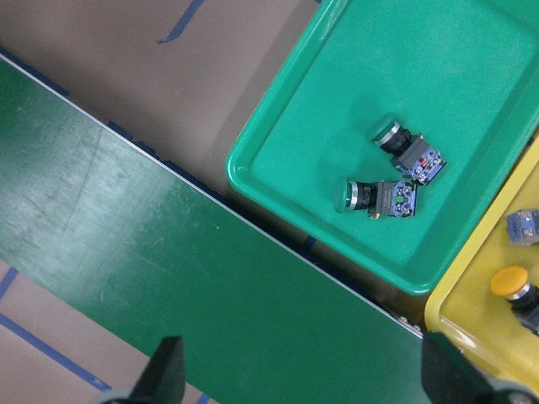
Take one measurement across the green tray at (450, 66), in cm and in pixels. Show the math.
Real size: about 24.9 cm
Opposite edges: (298, 42), (509, 170)
Apparent size = sqrt((509 - 298)^2 + (170 - 42)^2) = 247 px
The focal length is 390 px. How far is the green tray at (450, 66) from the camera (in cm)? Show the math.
Depth = focal length * real size / apparent size = 390 * 24.9 / 247 = 39.3 cm
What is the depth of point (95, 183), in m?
0.35
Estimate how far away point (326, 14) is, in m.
0.40
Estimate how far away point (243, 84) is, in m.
0.42
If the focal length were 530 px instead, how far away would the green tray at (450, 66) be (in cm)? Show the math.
Depth = focal length * real size / apparent size = 530 * 24.9 / 247 = 53.4 cm
